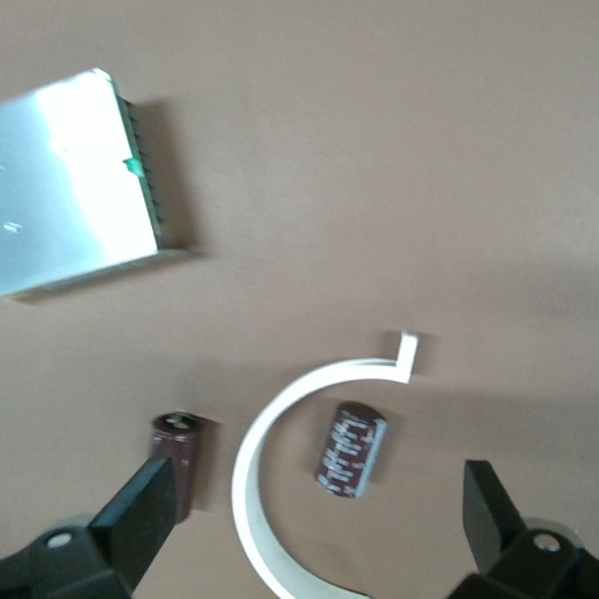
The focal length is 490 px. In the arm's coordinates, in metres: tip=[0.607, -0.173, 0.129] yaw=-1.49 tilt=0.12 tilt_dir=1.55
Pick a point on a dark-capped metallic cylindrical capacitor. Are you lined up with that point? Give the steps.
Dark-capped metallic cylindrical capacitor: at (359, 424)
Where the gripper would land: (360, 387)
Error right in the picture ≈ 0.002 m
Error up in the picture ≈ -0.013 m
Picture right, in the arm's axes = (cos(yaw), sin(yaw)) = (cos(-1.49), sin(-1.49)) = (0.081, -0.997)
Picture up, in the arm's axes = (-sin(yaw), cos(yaw)) = (0.997, 0.081)
Move = error right × picture right + error up × picture up = 0.002 × (0.081, -0.997) + (-0.013) × (0.997, 0.081) = (-0.013, -0.003) m
Goal = tip + move = (0.607, -0.173) + (-0.013, -0.003) = (0.594, -0.176) m
Distance to move = √((-0.013)² + (-0.003)²) = 0.013 m
Lined up (within 0.02 m)? 0.013 < 0.02, so yes
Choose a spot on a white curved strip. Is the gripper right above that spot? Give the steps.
White curved strip: at (279, 570)
Where the gripper would land: (360, 387)
Error right in the picture ≈ -0.049 m
Error up in the picture ≈ -0.110 m
Picture right, in the arm's axes = (cos(yaw), sin(yaw)) = (cos(-1.49), sin(-1.49)) = (0.081, -0.997)
Picture up, in the arm's axes = (-sin(yaw), cos(yaw)) = (0.997, 0.081)
Move = error right × picture right + error up × picture up = -0.049 × (0.081, -0.997) + (-0.110) × (0.997, 0.081) = (-0.114, 0.040) m
Goal = tip + move = (0.607, -0.173) + (-0.114, 0.040) = (0.493, -0.133) m
Distance to move = √((-0.114)² + 0.040²) = 0.121 m
Lined up (within 0.02 m)? 0.121 ≥ 0.02, so no
